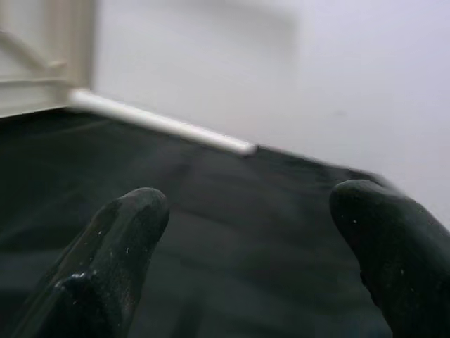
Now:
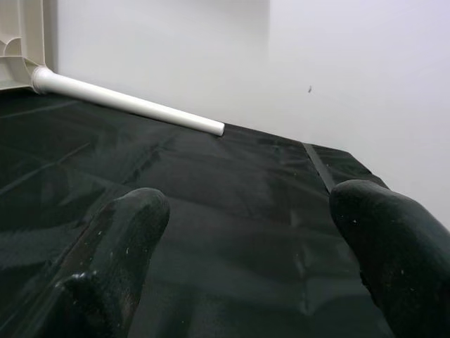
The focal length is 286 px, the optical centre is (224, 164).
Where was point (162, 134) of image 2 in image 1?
[189, 153]
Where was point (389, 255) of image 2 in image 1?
on the gripper
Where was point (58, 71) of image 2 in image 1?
[95, 91]
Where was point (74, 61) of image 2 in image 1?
[110, 84]
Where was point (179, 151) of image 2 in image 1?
[205, 171]
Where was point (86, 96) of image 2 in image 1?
[120, 117]
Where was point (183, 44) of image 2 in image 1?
[211, 67]
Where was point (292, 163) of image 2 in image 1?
[316, 185]
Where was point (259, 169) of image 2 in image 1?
[283, 190]
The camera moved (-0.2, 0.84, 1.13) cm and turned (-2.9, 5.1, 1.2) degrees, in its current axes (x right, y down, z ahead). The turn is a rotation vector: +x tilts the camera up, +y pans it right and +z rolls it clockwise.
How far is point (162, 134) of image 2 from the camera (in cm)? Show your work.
In image 1: (189, 153)
Lens distortion: small
Without the rotation = (189, 153) rotated by (2.9, -5.1, -1.2) degrees = (162, 139)
Disparity in y = 139 - 134 = 5 px, too small to triangulate
Depth ~ 47.5 cm
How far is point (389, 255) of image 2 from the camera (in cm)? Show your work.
In image 1: it moves with the camera, so can't triangulate
Depth ~ 7.0 cm
